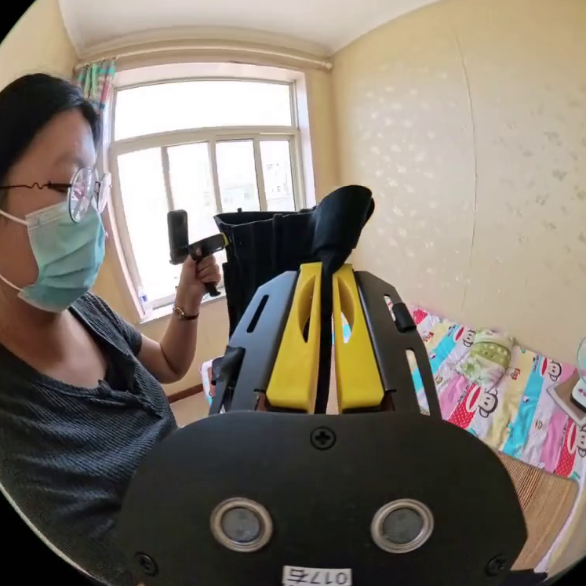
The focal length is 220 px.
<question>How far does the spot at pixel <156, 170> lie from the point of view of this shot? Use metres.</question>
<answer>Roughly 1.31 m</answer>
<question>How far does the spot at pixel <161, 179> lie from the point of view of this shot? Use metres.</question>
<answer>Roughly 1.35 m</answer>
<question>How far does the spot at pixel <142, 202> lie from the point of view of this shot? Use metres.</question>
<answer>Roughly 1.34 m</answer>
